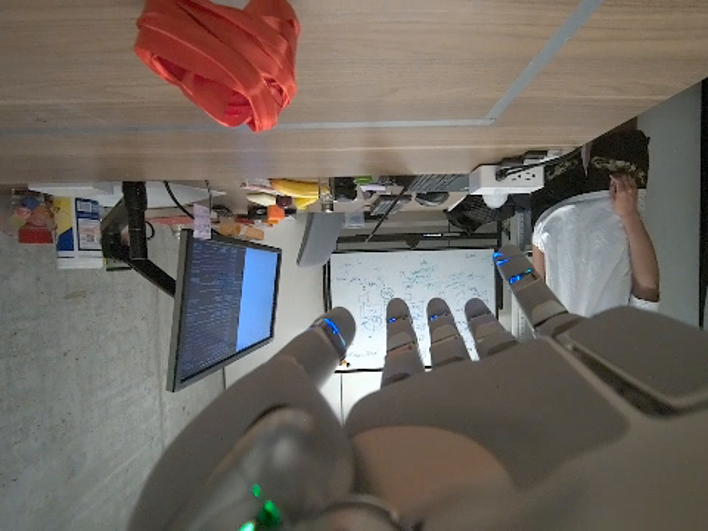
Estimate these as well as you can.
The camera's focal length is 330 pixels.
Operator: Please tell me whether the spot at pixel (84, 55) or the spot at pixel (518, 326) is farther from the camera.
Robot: The spot at pixel (518, 326) lies farther out.
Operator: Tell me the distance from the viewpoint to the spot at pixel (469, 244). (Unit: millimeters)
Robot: It's 2287 millimeters away.
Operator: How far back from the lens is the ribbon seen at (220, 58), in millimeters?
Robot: It's roughly 213 millimeters from the lens.
